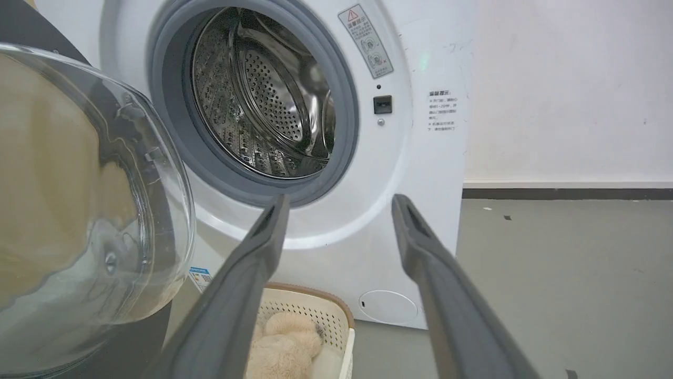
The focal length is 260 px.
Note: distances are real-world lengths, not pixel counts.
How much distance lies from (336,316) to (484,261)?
432mm

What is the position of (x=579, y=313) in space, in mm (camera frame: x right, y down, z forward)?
(510, 264, 512)

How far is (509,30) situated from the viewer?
0.626m

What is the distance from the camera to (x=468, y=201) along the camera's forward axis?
0.887 meters

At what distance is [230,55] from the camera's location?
2.260ft

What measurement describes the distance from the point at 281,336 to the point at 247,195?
268 millimetres

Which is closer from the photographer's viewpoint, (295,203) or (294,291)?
(295,203)

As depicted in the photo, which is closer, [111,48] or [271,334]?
[111,48]

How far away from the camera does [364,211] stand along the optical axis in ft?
1.355

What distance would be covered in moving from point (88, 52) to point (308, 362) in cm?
61.7

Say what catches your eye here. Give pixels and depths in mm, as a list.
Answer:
- white wall (568, 89): 653 mm
- plush toy (284, 337): 469 mm
- steel drum (268, 95): 753 mm

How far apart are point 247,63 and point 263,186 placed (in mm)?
423

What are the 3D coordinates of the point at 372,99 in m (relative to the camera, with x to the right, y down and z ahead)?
(0.047, -0.109, 0.322)

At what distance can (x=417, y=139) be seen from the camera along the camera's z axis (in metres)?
0.313

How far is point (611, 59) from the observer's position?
1.950 feet

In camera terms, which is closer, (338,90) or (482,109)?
(338,90)

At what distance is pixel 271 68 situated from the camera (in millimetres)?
710

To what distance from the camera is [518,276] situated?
0.615 m
